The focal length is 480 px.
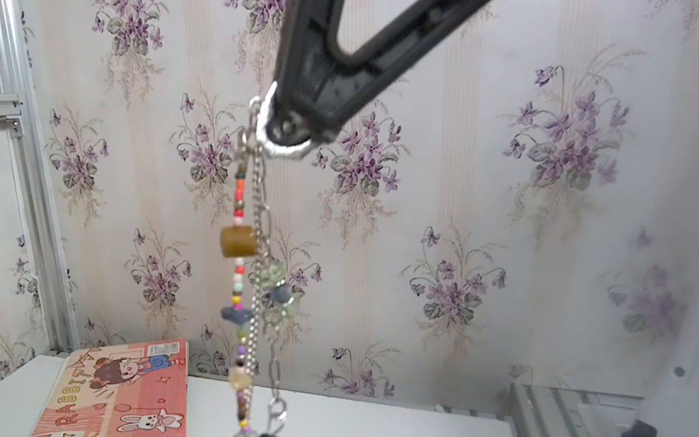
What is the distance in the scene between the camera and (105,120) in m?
0.70

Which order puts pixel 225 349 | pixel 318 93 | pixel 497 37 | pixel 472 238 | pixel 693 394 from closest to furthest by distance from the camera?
1. pixel 318 93
2. pixel 693 394
3. pixel 497 37
4. pixel 472 238
5. pixel 225 349

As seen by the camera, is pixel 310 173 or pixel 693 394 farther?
pixel 310 173

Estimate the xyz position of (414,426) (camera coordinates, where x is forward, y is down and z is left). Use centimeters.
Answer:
(58.0, 23.2, -7.3)

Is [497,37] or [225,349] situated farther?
[225,349]

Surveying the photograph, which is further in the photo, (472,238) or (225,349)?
(225,349)

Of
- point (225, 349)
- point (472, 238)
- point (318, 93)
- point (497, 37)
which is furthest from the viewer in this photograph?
point (225, 349)

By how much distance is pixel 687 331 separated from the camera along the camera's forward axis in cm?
32.7

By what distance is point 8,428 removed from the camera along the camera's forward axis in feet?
1.63

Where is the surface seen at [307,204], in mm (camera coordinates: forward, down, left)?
(692, -18, 64)

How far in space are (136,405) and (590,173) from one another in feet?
1.98

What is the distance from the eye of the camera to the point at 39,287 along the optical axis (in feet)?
2.39

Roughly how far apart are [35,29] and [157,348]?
50.9 centimetres

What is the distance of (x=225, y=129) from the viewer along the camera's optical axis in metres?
0.69

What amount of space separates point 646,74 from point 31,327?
2.949 ft

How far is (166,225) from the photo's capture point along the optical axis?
0.72 m

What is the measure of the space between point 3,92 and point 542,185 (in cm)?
77.0

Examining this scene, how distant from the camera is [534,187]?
653 mm

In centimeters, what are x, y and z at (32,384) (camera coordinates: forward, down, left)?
(59.5, 22.6, 46.3)

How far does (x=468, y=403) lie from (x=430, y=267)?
0.19 metres

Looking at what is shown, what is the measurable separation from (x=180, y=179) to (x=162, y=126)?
0.257 ft

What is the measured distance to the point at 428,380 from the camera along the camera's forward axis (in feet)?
2.32

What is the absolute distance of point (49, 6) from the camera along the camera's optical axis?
676 millimetres
